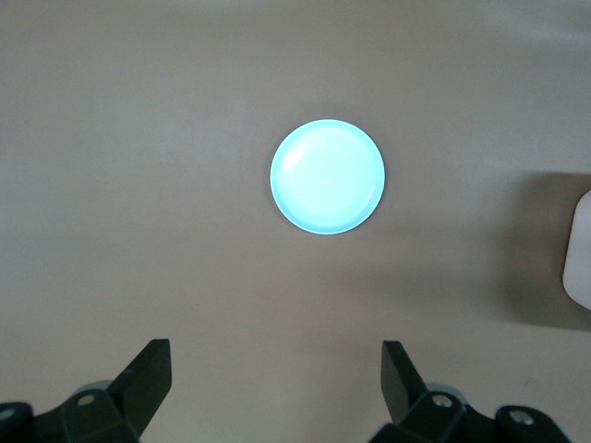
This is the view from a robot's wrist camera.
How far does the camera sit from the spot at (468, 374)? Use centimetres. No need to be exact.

62

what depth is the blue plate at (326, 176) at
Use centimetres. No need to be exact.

60

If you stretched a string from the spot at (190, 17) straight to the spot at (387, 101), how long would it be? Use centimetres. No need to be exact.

35

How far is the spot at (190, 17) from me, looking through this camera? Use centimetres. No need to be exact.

59

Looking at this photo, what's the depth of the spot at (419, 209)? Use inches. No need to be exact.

23

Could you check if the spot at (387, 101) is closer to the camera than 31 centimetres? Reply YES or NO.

NO

